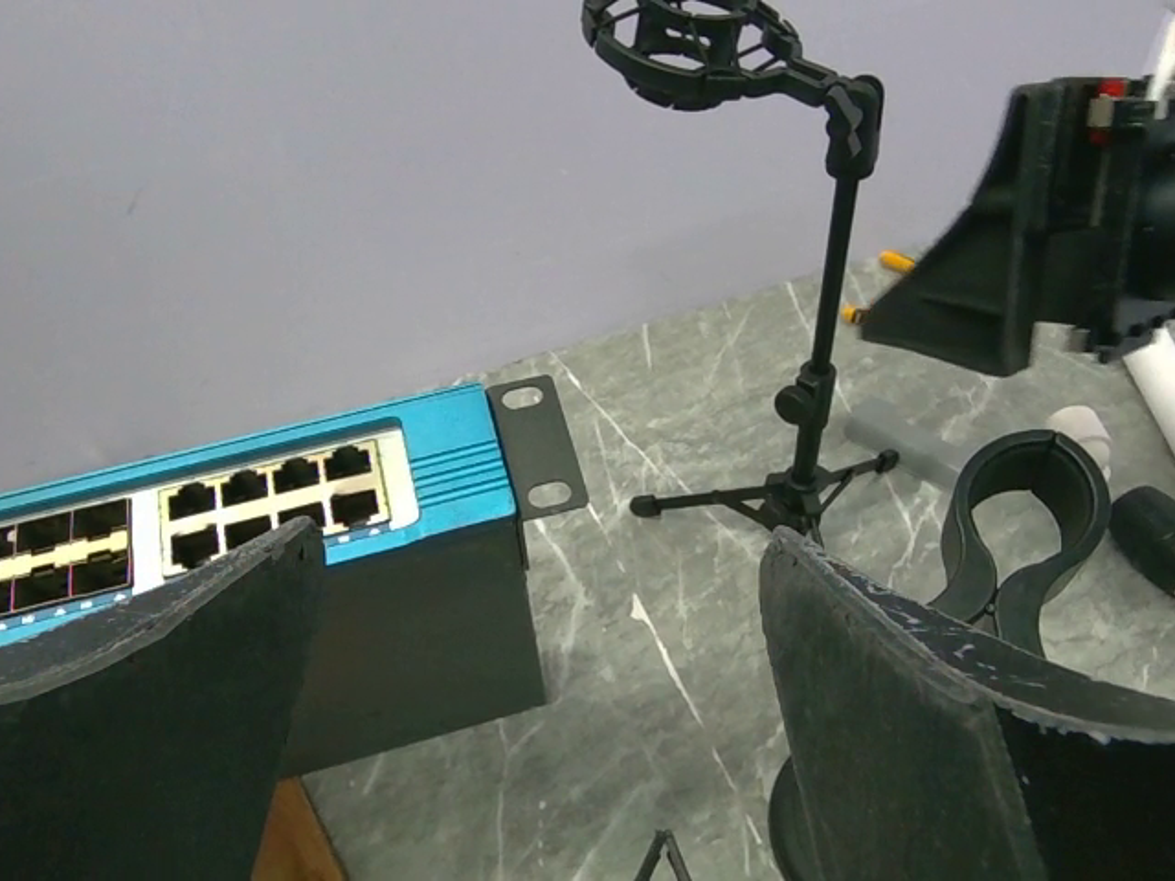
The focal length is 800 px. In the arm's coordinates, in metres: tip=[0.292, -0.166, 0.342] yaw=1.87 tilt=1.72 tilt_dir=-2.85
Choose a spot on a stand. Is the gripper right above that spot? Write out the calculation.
Stand: at (676, 35)
Where the gripper would land: below the picture
Offset right in the picture ≈ 0.049 m
Offset up in the picture ≈ 0.268 m
Picture right, in the arm's axes = (cos(yaw), sin(yaw)) = (cos(1.87), sin(1.87)) = (-0.295, 0.956)
Picture up, in the arm's axes = (-sin(yaw), cos(yaw)) = (-0.956, -0.295)
Move = offset right × picture right + offset up × picture up = 0.049 × (-0.295, 0.956) + 0.268 × (-0.956, -0.295) = (-0.271, -0.032) m
Goal = tip + move = (0.292, -0.166) + (-0.271, -0.032) = (0.021, -0.198) m
Distance to move = √((-0.271)² + (-0.032)²) = 0.273 m
Lined up (within 0.02 m)? 0.273 ≥ 0.02, so no
